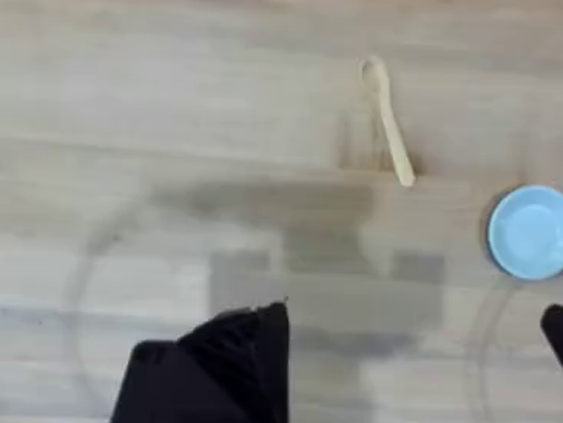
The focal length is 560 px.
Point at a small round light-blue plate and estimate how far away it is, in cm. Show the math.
Location: (536, 223)
Edges: (535, 186), (535, 280)
Apparent size = 280 − 186 = 94 px
True size ≈ 7.9 cm
Depth = focal length × true size ÷ apparent size = 560 × 7.9 ÷ 94 = 47.1 cm
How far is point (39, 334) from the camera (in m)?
0.459
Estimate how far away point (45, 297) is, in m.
0.458
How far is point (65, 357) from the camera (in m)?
0.463
